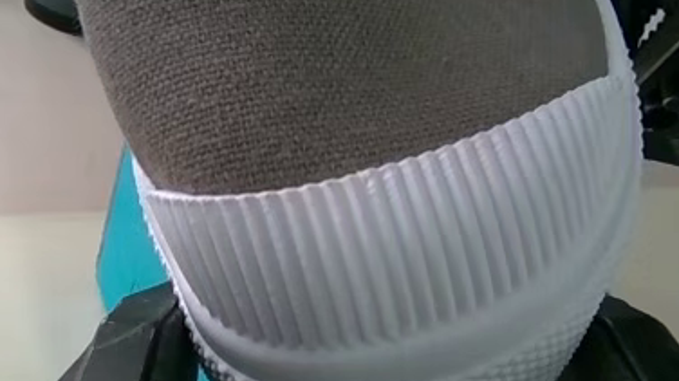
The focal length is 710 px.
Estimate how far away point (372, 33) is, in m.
0.07
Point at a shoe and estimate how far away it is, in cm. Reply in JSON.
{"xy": [372, 92], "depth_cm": 6.6}
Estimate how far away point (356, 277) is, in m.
0.07
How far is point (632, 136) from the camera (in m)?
0.08
